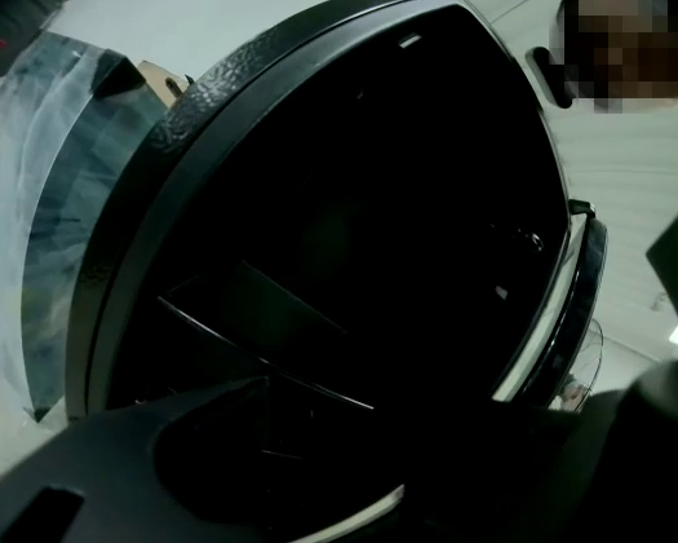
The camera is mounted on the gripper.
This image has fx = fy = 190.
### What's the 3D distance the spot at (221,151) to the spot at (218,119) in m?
About 0.013 meters.

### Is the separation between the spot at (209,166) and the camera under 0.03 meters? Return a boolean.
False

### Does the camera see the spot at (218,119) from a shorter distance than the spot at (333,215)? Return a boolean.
True

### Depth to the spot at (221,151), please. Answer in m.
About 0.057 meters.

